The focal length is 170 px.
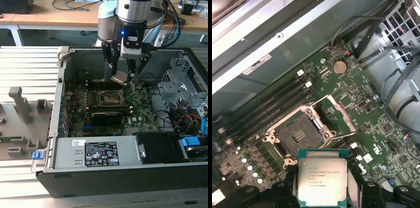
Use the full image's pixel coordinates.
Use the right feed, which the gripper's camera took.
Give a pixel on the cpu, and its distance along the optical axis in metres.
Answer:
(322,179), 0.145 metres

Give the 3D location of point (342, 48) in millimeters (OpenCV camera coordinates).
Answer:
(41, -87, 272)

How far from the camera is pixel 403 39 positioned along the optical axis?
0.819 ft

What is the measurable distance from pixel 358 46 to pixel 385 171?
0.21 m

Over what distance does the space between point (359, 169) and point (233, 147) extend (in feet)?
0.67

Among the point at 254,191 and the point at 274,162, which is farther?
the point at 274,162

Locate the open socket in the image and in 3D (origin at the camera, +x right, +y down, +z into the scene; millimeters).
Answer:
(296, 135), at (-31, 51, 273)

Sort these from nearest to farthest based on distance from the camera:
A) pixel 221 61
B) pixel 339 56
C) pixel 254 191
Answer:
pixel 254 191 → pixel 221 61 → pixel 339 56

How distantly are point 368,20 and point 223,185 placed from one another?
35.3 cm

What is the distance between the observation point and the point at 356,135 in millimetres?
279

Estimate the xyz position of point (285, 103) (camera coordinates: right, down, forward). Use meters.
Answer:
(-0.049, 0.000, 0.272)

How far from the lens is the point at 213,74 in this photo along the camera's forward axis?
0.395 ft

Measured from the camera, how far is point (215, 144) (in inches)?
10.46

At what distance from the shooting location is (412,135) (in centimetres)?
29.3

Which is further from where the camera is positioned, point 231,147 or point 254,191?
point 231,147

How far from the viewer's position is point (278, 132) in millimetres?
273

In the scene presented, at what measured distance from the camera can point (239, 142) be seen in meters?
0.27

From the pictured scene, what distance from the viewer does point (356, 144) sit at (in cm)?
26.1

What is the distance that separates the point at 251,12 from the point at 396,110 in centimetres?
29.7
